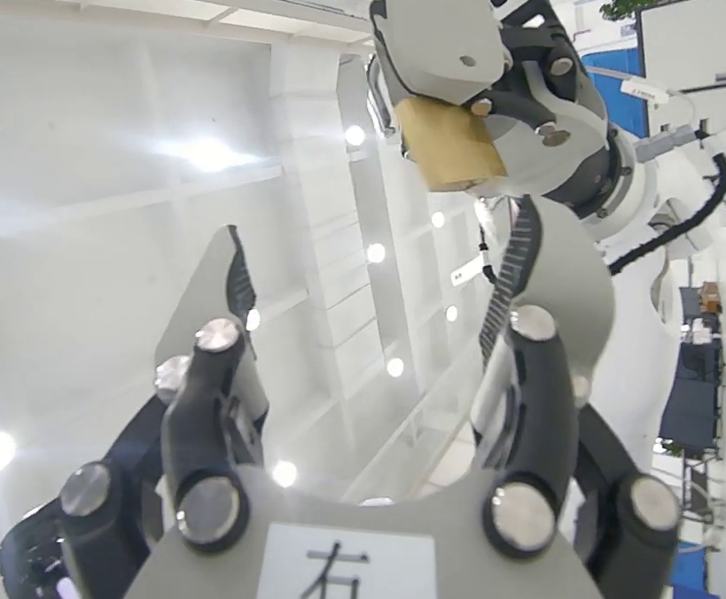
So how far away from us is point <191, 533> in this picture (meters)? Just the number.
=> 0.070
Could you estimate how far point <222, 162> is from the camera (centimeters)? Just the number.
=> 335.2
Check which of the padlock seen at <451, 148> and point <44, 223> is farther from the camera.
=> point <44, 223>
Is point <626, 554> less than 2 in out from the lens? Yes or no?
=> No.
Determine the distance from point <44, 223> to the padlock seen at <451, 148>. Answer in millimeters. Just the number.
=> 3189
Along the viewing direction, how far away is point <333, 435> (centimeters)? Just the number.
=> 456.9
